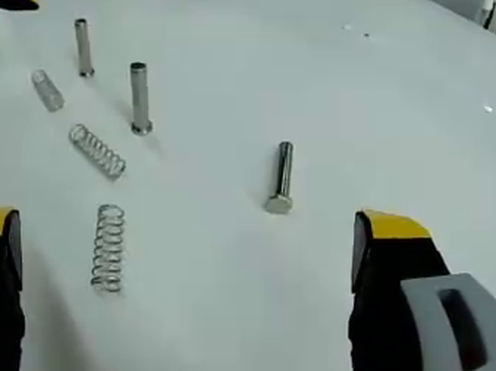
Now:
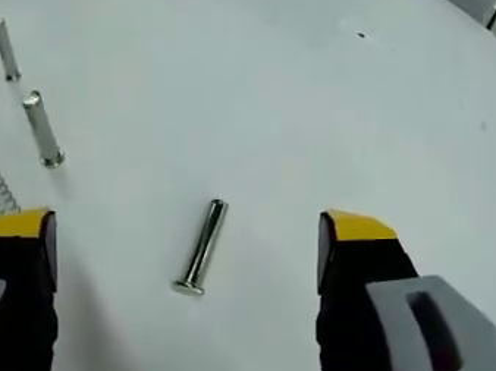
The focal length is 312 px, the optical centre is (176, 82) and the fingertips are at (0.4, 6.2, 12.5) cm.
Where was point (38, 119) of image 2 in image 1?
[140, 88]
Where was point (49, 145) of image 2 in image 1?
[143, 115]
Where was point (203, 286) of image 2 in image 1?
[290, 196]
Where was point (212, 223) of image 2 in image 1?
[282, 158]
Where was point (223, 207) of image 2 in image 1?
[289, 146]
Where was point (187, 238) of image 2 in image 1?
[267, 170]
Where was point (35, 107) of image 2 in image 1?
[143, 74]
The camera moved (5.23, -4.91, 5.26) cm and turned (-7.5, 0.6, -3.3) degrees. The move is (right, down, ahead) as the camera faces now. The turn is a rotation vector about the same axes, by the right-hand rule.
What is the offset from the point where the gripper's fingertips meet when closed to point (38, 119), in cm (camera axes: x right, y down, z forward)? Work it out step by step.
Match in image 1: (140, 88)
Lens distortion: too large to triangulate
Depth by eye ≈ 16.2 cm
Right of the camera ≈ -7.7 cm
Down from the camera ≈ 2.1 cm
From the fingertips = (right, down, depth) - fingertips = (-7.7, 2.1, 16.2) - (0.4, 6.2, 12.5) = (-8.1, -4.1, 3.7) cm
Would the fingertips close on that exact spot? no
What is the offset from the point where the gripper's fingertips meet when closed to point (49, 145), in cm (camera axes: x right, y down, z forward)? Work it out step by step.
Match in image 1: (143, 115)
Lens distortion: too large to triangulate
Depth by eye ≈ 17.9 cm
Right of the camera ≈ -7.9 cm
Down from the camera ≈ 3.9 cm
From the fingertips = (right, down, depth) - fingertips = (-7.9, 3.9, 17.9) - (0.4, 6.2, 12.5) = (-8.3, -2.3, 5.4) cm
Would the fingertips close on that exact spot? no
